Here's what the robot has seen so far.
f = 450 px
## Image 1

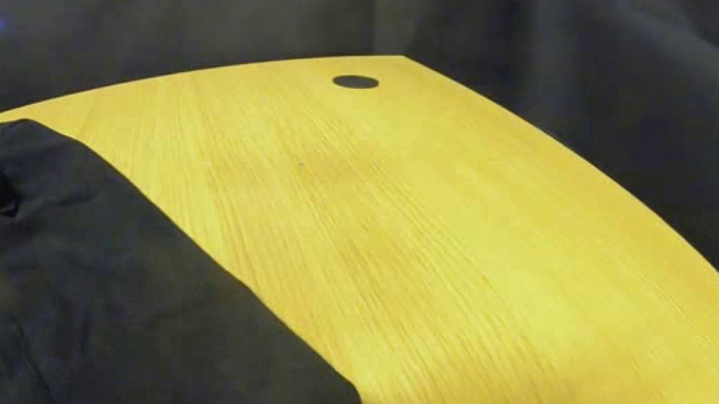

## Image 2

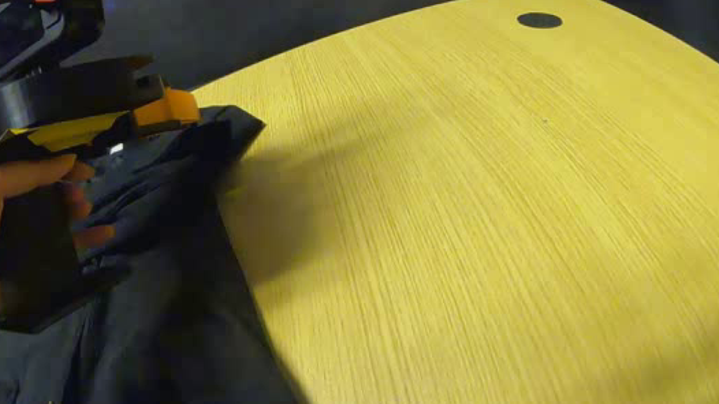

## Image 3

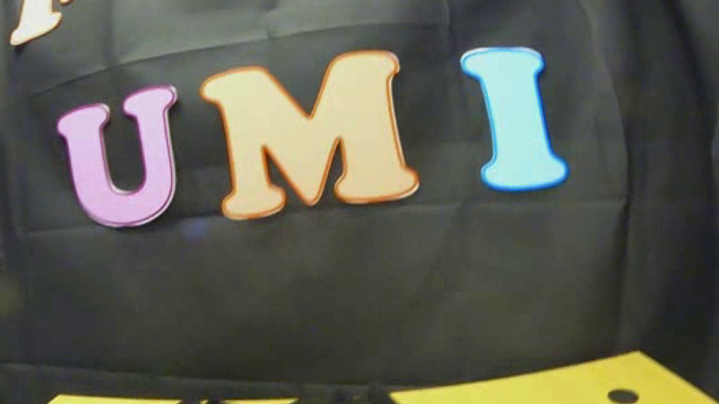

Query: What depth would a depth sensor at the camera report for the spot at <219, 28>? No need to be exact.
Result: around 81 cm
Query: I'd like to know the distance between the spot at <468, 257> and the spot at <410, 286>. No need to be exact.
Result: around 12 cm
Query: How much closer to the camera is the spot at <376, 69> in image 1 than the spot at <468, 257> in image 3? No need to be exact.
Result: 18 cm
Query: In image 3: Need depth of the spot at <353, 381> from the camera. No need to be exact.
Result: around 77 cm
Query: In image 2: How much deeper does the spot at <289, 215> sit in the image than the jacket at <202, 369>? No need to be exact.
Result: around 10 cm
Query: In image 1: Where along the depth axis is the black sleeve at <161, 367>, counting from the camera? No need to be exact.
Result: around 16 cm
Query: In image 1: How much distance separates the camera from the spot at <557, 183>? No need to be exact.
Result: around 34 cm
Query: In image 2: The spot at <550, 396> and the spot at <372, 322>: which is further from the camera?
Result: the spot at <372, 322>
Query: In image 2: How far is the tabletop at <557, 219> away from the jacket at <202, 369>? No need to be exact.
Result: around 25 cm
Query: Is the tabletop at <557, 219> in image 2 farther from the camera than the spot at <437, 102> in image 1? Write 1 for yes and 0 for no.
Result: 0
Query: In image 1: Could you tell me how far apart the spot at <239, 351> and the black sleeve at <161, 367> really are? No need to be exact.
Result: around 3 cm
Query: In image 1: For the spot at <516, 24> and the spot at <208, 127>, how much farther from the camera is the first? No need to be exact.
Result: around 38 cm
